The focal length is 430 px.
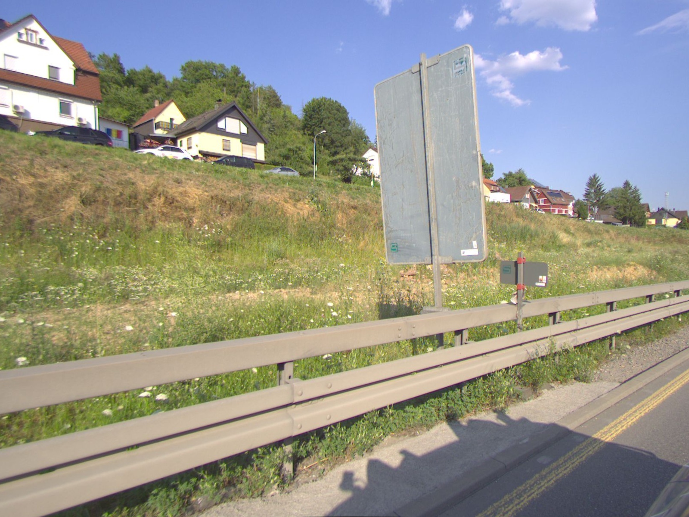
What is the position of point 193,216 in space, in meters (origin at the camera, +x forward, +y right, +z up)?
(20.96, -7.32, 1.97)

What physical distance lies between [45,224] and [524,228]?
34.8 m

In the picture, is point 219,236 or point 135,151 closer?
point 219,236

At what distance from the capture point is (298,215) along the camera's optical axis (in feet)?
86.1

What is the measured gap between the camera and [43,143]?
21.8 m

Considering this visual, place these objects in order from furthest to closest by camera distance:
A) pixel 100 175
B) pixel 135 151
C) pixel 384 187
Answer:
1. pixel 135 151
2. pixel 100 175
3. pixel 384 187

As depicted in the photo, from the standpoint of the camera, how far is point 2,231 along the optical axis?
14.9 m

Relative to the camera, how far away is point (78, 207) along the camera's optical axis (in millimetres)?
16852

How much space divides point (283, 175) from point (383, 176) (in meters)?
29.6

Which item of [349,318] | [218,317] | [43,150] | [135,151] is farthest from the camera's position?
[135,151]

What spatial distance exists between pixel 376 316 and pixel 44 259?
36.0ft

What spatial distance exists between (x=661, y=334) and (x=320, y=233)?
1829 cm

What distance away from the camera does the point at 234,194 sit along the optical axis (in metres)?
24.8

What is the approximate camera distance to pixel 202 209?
21301 mm

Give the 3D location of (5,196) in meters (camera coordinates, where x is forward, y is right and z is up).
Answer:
(15.87, -12.35, 2.18)

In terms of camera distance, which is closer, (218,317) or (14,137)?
(218,317)

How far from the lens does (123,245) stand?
15856mm

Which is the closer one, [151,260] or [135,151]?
[151,260]

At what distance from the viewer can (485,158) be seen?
4.05m

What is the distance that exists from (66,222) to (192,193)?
7.64m

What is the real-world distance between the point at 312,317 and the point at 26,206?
15.0 meters

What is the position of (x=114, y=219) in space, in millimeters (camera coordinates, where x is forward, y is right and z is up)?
(17412, -9244, 1508)

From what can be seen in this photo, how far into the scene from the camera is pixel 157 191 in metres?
20.2
